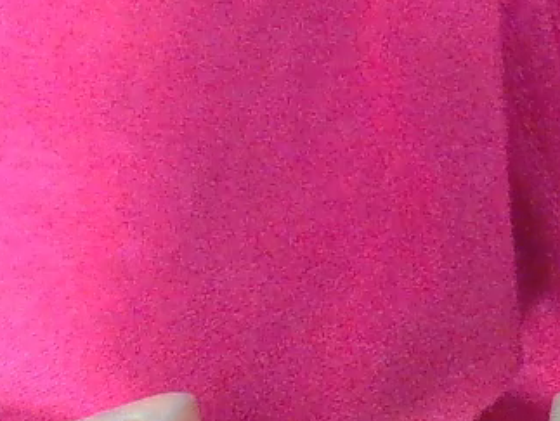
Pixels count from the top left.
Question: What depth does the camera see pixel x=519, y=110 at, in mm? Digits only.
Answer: 93

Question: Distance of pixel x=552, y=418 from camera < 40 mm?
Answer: nope

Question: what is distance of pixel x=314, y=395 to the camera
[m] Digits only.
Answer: 0.103

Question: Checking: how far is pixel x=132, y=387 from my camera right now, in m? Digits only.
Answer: 0.114

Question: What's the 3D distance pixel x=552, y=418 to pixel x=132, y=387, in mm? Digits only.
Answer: 65

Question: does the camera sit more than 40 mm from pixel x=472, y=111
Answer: yep

